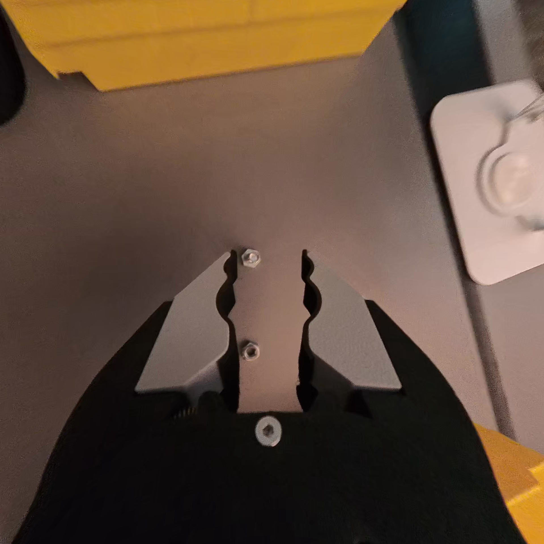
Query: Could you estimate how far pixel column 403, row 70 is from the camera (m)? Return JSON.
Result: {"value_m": 0.256}
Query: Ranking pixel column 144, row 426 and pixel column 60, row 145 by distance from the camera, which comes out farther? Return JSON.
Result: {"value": "pixel column 60, row 145"}
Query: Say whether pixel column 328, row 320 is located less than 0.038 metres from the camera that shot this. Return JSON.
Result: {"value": false}
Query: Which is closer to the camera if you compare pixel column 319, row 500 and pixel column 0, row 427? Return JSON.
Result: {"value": "pixel column 319, row 500"}
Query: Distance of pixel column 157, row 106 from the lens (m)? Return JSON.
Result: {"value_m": 0.208}
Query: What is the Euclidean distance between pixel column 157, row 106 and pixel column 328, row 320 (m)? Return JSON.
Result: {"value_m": 0.244}
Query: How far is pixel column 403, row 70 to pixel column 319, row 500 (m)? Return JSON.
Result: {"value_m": 0.369}
